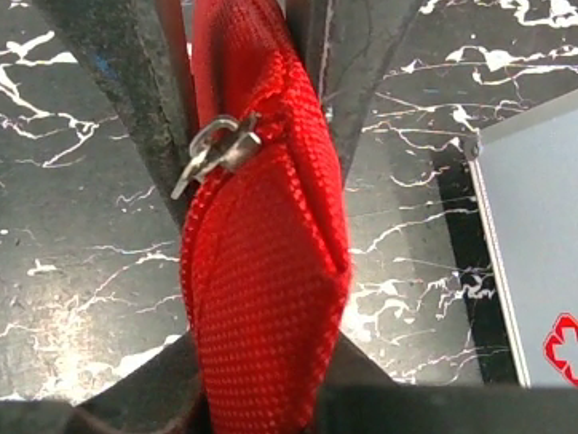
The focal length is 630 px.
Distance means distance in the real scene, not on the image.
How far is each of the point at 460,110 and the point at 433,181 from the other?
0.170 ft

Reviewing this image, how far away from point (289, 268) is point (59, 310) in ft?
1.159

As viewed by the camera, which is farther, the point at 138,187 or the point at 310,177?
the point at 138,187

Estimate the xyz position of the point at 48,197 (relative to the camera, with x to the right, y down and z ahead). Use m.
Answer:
(-0.147, -0.012, 0.388)

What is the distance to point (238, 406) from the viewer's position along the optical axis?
67 mm

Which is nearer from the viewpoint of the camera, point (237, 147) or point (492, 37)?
point (237, 147)

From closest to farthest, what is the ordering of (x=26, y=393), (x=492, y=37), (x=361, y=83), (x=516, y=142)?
(x=361, y=83) < (x=516, y=142) < (x=26, y=393) < (x=492, y=37)

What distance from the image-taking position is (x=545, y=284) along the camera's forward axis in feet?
1.066

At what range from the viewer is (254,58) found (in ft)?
0.311

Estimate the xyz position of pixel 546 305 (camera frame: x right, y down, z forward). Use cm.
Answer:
(13.5, 4.7, 32.6)

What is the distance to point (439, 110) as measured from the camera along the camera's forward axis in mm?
417

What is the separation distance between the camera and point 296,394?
0.061 m

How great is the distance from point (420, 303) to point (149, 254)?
0.573ft

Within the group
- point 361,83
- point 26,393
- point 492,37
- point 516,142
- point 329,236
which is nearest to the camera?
point 329,236

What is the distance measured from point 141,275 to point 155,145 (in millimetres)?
305

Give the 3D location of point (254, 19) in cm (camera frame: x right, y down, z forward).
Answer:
(-0.5, -3.1, 9.8)

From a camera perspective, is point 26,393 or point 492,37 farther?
point 492,37

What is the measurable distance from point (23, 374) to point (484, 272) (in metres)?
0.295

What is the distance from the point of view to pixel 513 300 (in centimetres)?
34.9

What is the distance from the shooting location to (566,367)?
0.321 metres

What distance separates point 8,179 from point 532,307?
31.5 centimetres

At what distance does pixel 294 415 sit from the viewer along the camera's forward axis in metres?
0.062

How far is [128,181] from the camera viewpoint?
1.290 ft
